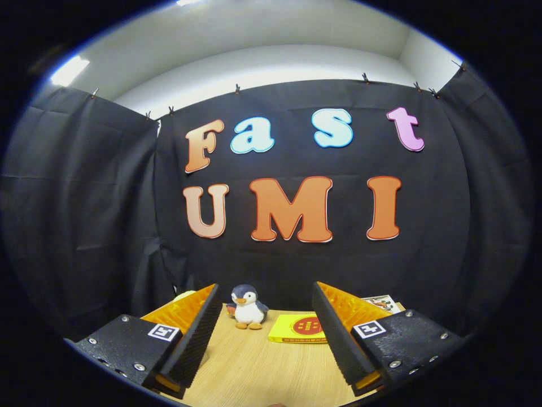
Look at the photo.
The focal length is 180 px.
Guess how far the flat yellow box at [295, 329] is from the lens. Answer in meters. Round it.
From where the picture was taken, the flat yellow box at [295, 329] is about 0.50 m away.
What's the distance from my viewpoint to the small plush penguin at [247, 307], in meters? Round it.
From the lens, the small plush penguin at [247, 307] is about 0.59 m away.
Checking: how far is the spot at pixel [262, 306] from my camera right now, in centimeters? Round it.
Looking through the camera, the spot at pixel [262, 306] is about 60 cm away.
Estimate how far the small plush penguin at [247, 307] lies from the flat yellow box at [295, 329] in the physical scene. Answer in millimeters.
A string stretched from the flat yellow box at [295, 329] to the small plush penguin at [247, 307] would measure 206 mm.
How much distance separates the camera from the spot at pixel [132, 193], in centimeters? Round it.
In this image, the depth of the spot at pixel [132, 193] is roughly 94 cm.
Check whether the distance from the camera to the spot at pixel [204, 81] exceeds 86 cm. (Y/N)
Y
